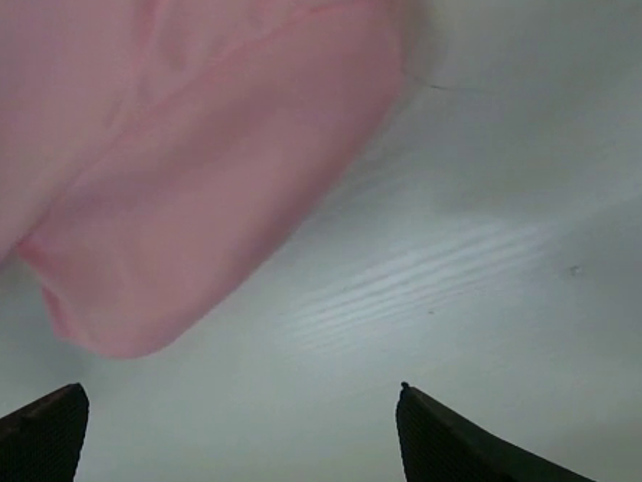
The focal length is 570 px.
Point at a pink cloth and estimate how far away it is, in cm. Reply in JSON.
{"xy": [136, 139], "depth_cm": 19.9}
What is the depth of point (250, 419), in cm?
26.1
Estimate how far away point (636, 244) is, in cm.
16.5
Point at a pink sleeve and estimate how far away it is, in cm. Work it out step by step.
Pixel: (215, 175)
Endpoints: (164, 100), (289, 234)
Size in the image = √((289 − 164)² + (234 − 100)²) = 183 px
Physical size ≈ 6.1 cm
Depth = focal length × physical size ÷ size in the image = 570 × 6.1 ÷ 183 = 19.0 cm
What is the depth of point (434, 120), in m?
0.165
